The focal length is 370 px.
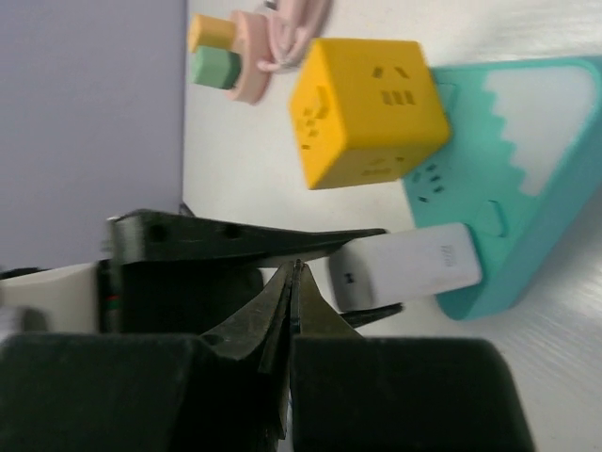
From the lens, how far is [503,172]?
0.157 metres

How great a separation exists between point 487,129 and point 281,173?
0.902 ft

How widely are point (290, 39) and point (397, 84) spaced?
7.99 inches

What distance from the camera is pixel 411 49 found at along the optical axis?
0.186 meters

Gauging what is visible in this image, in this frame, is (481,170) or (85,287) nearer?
(85,287)

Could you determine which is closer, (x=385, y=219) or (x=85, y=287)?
(x=85, y=287)

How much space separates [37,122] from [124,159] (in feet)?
0.484

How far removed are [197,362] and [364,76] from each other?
16.5 centimetres

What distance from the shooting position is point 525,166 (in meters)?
0.148

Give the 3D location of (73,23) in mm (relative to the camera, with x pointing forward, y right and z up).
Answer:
(604, -388, 332)

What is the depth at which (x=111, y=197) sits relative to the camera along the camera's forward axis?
2.385 ft

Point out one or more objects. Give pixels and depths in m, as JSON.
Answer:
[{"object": "white block", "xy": [404, 264], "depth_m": 0.165}, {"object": "pink disc", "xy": [252, 83], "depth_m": 0.418}]

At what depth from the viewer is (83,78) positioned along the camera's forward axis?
637mm

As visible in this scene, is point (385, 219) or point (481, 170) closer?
point (481, 170)

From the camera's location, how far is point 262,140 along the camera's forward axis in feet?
1.472

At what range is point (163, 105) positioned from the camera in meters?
0.720

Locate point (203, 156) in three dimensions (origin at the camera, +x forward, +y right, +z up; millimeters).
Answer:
(654, -186, 119)

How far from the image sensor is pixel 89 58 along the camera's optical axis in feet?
2.073
